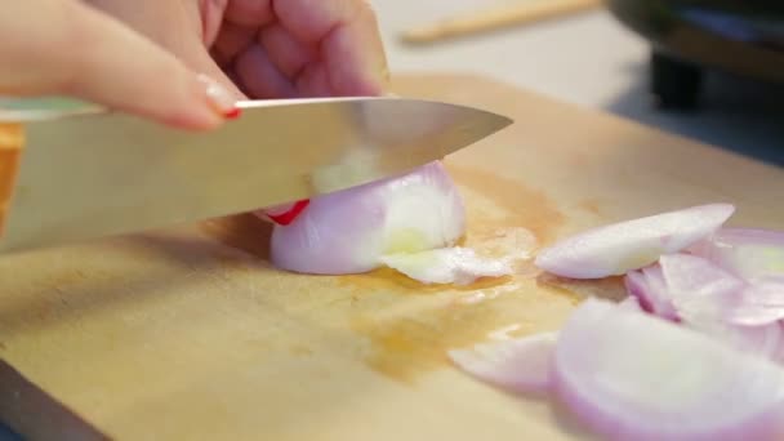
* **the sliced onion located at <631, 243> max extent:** 2 inches
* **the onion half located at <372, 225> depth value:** 17 inches
